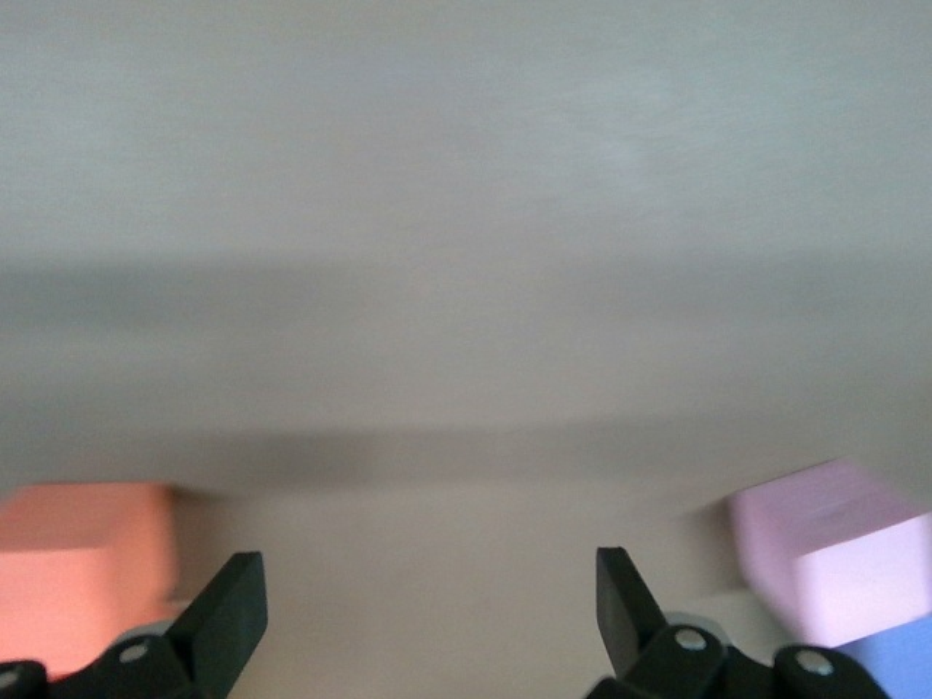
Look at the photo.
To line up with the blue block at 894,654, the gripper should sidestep right.
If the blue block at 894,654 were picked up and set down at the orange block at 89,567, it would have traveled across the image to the left.
